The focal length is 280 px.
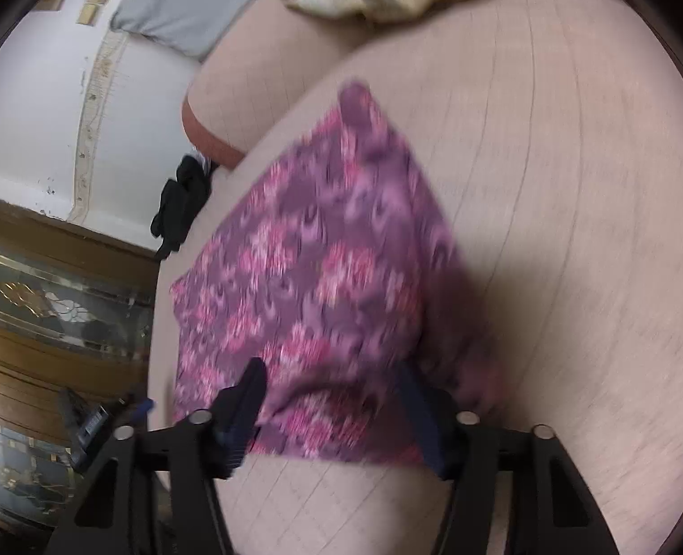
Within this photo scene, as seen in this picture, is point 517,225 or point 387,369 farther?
point 387,369

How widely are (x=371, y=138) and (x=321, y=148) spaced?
0.063m

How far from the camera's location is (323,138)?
23.3 centimetres

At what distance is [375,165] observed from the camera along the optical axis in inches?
7.02

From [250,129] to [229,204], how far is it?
16.9 centimetres

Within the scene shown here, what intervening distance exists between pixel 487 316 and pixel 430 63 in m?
0.233

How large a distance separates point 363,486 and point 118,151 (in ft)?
3.817

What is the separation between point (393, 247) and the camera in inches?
6.02

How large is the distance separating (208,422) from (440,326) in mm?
107

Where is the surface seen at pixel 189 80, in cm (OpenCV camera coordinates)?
(-43.1, -57.8, 55.6)

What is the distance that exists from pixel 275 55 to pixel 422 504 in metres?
0.572

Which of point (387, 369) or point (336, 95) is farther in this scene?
point (336, 95)

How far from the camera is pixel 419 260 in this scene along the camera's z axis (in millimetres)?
142

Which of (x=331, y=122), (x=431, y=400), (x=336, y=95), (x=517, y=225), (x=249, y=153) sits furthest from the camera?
(x=249, y=153)

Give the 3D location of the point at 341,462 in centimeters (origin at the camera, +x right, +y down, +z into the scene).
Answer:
(0.0, 10.9, 13.7)

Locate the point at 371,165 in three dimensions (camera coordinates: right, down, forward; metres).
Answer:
(0.021, -0.079, 0.182)

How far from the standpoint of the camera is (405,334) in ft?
0.439

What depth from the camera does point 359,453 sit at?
131 millimetres

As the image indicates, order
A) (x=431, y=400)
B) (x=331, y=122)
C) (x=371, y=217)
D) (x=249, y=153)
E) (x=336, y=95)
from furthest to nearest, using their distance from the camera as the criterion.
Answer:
(x=249, y=153) > (x=336, y=95) > (x=331, y=122) > (x=371, y=217) > (x=431, y=400)

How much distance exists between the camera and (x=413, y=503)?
0.322 feet

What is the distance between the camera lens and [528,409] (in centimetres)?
8.4

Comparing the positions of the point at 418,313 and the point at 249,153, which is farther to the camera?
the point at 249,153

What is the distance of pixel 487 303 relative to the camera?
11.4 cm
